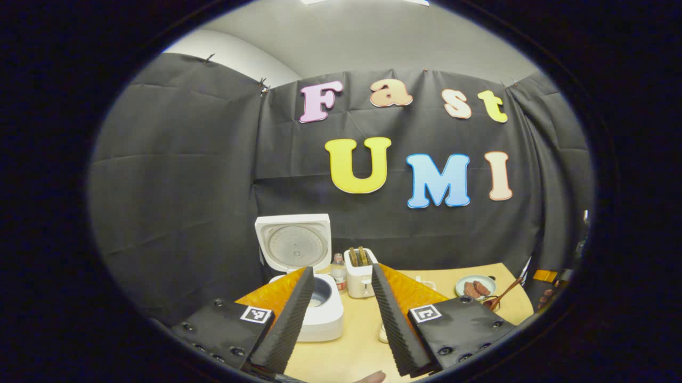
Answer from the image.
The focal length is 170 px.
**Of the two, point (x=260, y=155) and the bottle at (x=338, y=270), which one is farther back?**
Point (x=260, y=155) is more distant.

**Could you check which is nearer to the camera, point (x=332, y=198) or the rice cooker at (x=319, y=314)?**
The rice cooker at (x=319, y=314), by the look of it.

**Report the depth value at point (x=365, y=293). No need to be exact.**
It's 23 in away.

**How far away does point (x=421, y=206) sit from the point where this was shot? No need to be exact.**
About 34 in.

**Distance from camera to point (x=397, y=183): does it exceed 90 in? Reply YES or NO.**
NO.

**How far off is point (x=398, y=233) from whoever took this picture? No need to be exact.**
It's about 35 in away.

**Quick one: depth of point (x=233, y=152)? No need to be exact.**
36 in, roughly.

